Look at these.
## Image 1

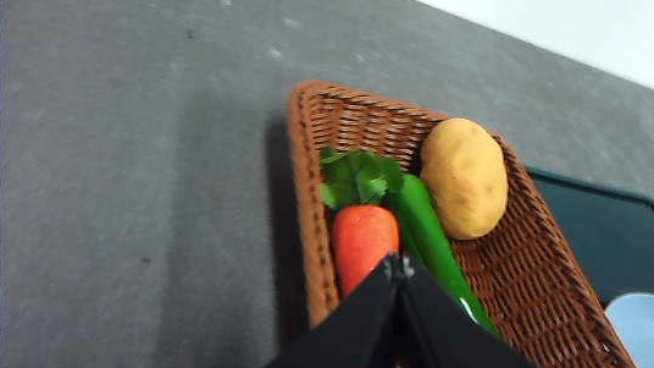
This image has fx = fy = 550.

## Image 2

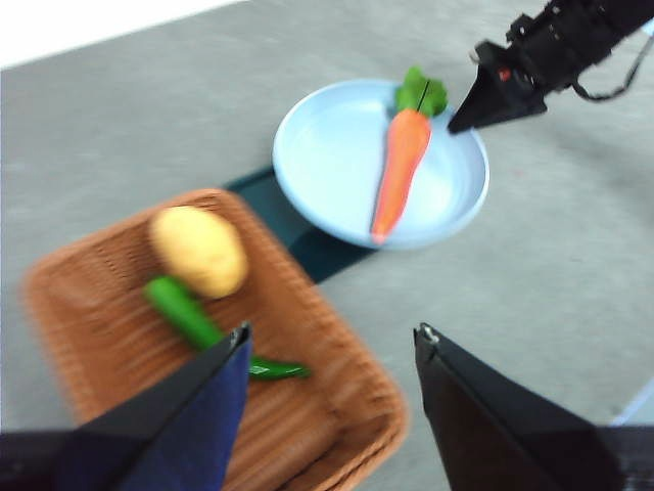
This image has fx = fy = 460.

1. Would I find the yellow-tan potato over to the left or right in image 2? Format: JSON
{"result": "left"}
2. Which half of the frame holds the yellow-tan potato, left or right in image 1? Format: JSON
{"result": "right"}
